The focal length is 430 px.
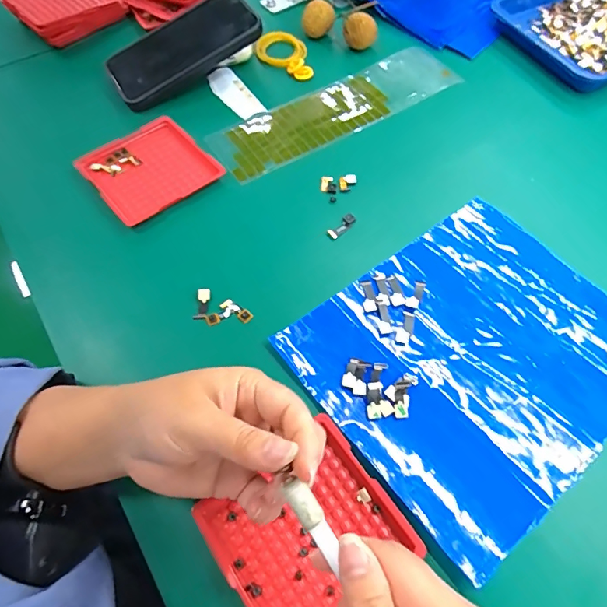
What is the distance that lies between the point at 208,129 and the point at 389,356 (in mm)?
283

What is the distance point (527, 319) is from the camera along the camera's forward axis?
0.33 meters

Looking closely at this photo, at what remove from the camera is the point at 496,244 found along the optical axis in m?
0.36

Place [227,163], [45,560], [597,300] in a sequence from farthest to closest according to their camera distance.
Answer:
1. [227,163]
2. [597,300]
3. [45,560]

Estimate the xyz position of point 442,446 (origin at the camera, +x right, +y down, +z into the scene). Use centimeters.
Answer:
(9.1, 9.4, 28.6)

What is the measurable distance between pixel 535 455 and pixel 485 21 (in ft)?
1.61

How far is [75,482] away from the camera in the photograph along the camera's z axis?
0.25 metres

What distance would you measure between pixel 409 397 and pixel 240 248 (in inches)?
8.33

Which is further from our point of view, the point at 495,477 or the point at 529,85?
the point at 529,85

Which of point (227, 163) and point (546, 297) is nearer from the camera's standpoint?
point (546, 297)

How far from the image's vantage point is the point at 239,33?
1.411ft

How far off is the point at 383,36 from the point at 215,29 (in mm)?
189

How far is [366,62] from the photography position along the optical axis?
0.48 metres

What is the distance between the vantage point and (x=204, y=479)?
0.23 meters

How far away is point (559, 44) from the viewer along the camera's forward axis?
1.579 feet

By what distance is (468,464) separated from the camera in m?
0.28

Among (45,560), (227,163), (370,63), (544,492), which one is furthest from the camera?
(370,63)

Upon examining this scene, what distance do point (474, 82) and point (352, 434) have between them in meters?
0.40

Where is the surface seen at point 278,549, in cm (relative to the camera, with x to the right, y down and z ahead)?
(-1.4, 14.4, 25.4)

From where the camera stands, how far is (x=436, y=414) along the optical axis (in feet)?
0.97

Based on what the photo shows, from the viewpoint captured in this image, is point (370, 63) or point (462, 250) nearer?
point (462, 250)

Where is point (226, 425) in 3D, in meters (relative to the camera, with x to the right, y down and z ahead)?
(-0.036, 0.056, 0.201)

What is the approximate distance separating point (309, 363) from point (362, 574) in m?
0.16
